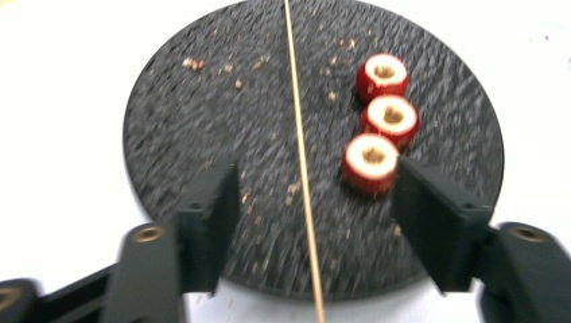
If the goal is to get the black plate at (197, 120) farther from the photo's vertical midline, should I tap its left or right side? Right
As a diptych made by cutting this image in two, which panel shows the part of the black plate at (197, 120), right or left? Left
